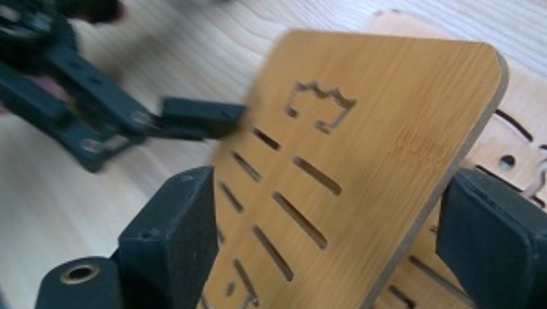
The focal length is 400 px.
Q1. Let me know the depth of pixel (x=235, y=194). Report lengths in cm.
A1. 17.8 centimeters.

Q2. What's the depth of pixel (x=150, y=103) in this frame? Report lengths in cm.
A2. I'd say 24.9 centimeters.

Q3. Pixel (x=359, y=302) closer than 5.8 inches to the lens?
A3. yep

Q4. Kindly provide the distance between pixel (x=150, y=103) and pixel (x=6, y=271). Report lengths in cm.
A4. Around 16.1 centimeters.

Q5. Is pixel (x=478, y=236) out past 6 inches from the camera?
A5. nope

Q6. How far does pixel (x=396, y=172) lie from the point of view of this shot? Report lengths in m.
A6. That's 0.095 meters.

